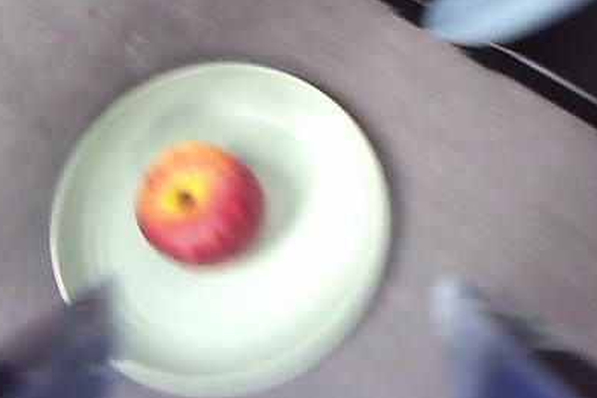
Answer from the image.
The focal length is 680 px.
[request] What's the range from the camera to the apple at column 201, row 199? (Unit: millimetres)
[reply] Around 364 mm.
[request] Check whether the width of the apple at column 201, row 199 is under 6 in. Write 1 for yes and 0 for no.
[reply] 1
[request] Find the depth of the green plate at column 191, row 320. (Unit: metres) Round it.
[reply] 0.41 m from the camera.
